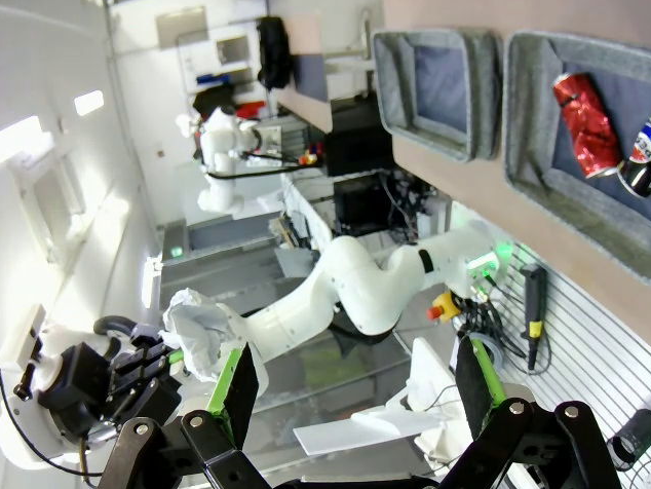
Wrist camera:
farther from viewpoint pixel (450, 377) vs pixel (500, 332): Pixel (450, 377)
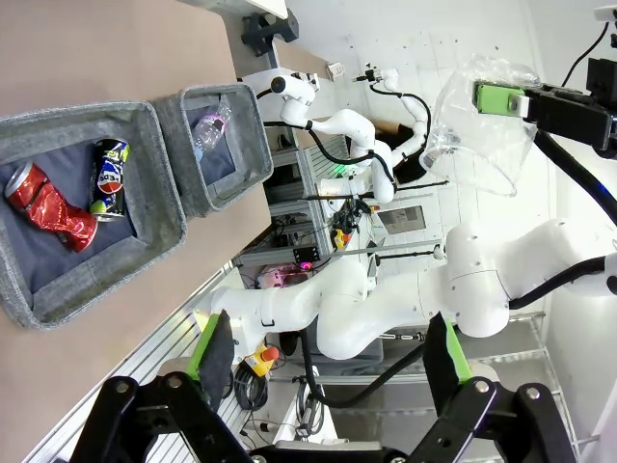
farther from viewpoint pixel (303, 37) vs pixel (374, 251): Pixel (303, 37)
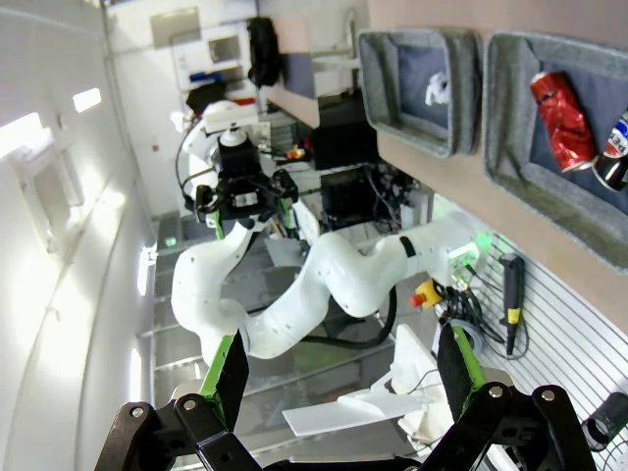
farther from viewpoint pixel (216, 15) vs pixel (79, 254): Pixel (216, 15)
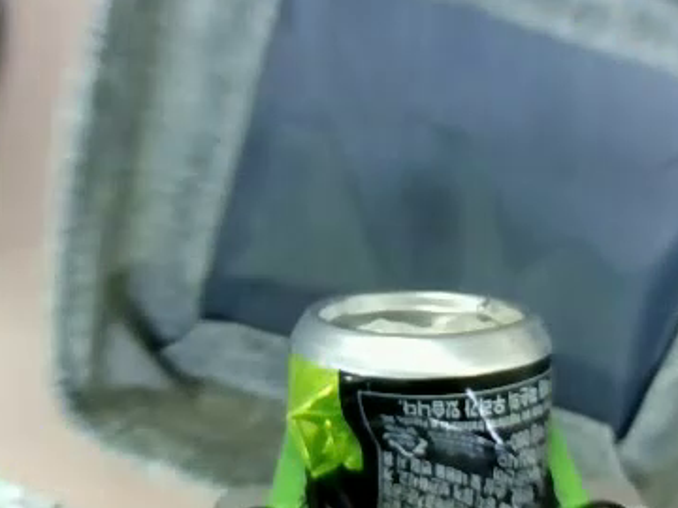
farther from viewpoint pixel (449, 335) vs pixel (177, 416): Pixel (177, 416)
